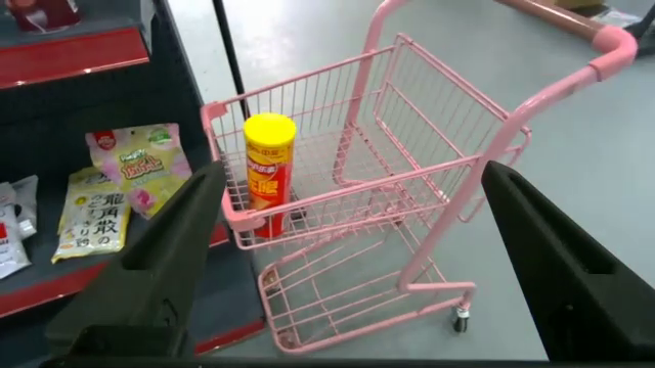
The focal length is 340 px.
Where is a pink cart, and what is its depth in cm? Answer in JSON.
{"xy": [353, 275], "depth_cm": 114.5}
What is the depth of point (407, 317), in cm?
104.0
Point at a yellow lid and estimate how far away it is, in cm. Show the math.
Position in the image: (269, 128)
Edge pixels: (244, 130), (295, 130)
Size in the image = 295 - 244 = 51 px
Actual size ≈ 6.6 cm
Depth = focal length * actual size / size in the image = 340 * 6.6 / 51 = 44.0 cm
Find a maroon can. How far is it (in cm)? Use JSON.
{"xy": [44, 19], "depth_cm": 37.9}
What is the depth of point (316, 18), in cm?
258.9
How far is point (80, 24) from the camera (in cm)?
40.4
